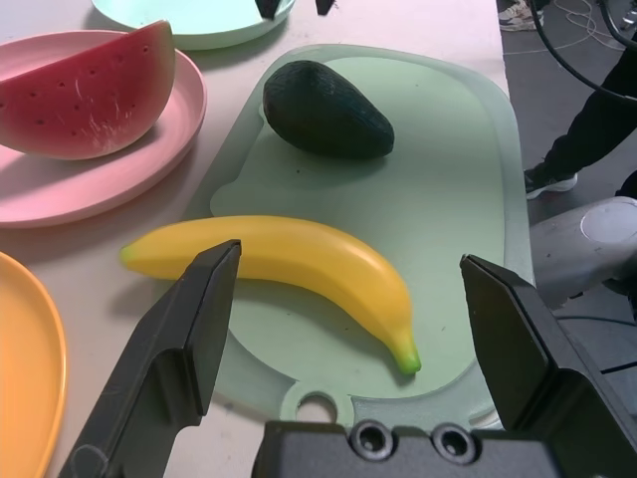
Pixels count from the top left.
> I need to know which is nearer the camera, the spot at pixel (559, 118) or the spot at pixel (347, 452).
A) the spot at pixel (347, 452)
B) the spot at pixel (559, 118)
A)
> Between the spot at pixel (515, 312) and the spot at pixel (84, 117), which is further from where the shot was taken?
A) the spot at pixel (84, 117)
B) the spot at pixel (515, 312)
A)
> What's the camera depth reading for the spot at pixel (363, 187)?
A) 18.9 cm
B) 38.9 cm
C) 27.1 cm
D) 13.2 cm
C)
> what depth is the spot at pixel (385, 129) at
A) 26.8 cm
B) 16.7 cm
A)
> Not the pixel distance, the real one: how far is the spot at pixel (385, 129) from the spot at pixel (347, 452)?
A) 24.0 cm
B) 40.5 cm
A)
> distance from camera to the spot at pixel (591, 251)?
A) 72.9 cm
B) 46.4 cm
B)
